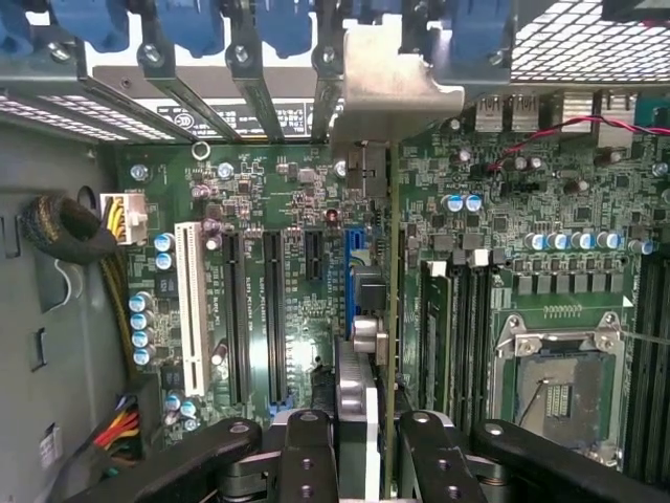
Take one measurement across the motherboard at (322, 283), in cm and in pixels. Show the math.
Real size ≈ 27.4 cm
Endpoints: (129, 273), (637, 300)
Size in the image = √((637 - 129)² + (300 - 273)²) = 509 px
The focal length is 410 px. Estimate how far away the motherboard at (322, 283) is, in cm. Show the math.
Distance from the camera = focal length · real size / size in the image = 410 · 27.4 / 509 = 22.1 cm
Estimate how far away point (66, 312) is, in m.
0.169
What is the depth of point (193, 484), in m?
0.084
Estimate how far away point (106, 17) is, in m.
0.082
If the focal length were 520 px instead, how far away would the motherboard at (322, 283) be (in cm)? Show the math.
Distance from the camera = focal length · real size / size in the image = 520 · 27.4 / 509 = 28.0 cm
